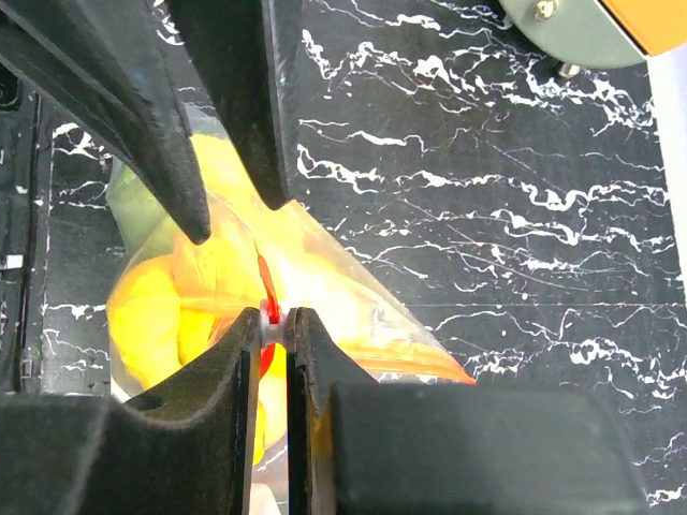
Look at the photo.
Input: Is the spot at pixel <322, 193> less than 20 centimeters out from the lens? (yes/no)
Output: no
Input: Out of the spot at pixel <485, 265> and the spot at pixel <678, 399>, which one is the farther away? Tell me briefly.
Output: That would be the spot at pixel <678, 399>.
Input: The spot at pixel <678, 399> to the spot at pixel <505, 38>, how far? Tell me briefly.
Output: 46.6 centimeters
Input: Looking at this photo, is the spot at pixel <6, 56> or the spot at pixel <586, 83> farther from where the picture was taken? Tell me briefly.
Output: Farther: the spot at pixel <586, 83>
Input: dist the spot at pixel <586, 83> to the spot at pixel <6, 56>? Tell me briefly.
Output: 64.1 centimeters or so.
